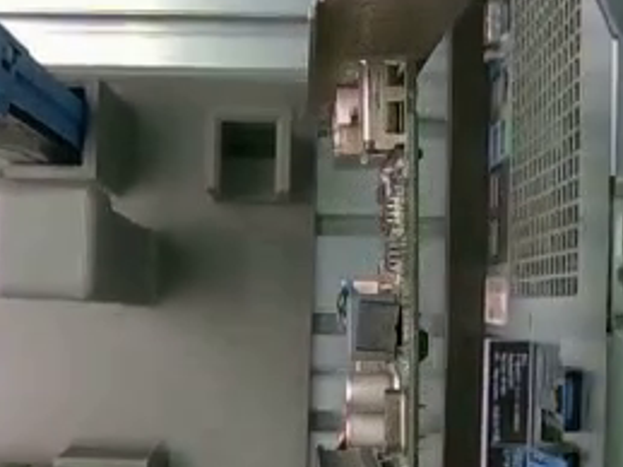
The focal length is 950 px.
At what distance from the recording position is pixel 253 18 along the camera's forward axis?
15.53 inches

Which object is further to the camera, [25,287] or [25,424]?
[25,424]

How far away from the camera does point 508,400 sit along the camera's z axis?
36.4 centimetres

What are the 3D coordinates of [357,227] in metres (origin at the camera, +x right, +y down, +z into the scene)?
(0.019, -0.002, 0.388)

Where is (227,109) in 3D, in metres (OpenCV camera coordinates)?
(-0.034, -0.049, 0.388)

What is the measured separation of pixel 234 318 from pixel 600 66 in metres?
0.20

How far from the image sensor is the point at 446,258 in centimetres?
38.4

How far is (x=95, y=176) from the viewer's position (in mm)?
345

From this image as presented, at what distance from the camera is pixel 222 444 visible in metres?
0.38

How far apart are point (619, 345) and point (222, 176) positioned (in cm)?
18.1

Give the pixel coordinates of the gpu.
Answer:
(376,326)

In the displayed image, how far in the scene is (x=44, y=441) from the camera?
37.9 cm

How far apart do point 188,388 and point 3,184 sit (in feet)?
0.36

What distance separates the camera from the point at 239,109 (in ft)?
1.27

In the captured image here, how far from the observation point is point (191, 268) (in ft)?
1.26

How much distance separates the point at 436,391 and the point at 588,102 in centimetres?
17.3
